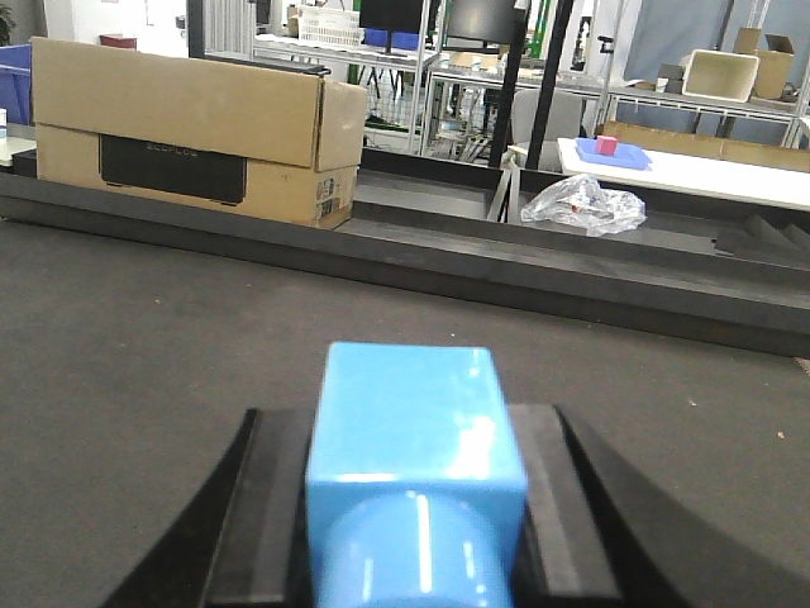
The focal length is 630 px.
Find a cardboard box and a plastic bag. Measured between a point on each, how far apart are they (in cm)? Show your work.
Cardboard box: at (243, 139), depth ≈ 92.0 cm
Plastic bag: at (575, 202), depth ≈ 154.2 cm
Offset in the image plane ≈ 65.3 cm
Depth offset = 154.2 - 92.0 = 62.2 cm
Straight-line distance = sqrt(offset in the image plane^2 + depth offset^2) = sqrt(65.3^2 + 62.2^2) = 90.2 cm
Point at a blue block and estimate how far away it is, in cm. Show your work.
Position in the image: (418, 481)
Edge pixels: (306, 475), (525, 475)
Span in the image = 525 - 306 = 219 px
True span ≈ 2.9 cm
Distance from the camera = focal length * true span / span in the image = 630 * 2.9 / 219 = 8.3 cm
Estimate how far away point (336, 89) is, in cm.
92.4
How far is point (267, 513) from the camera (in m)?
0.085
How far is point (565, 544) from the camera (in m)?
0.081
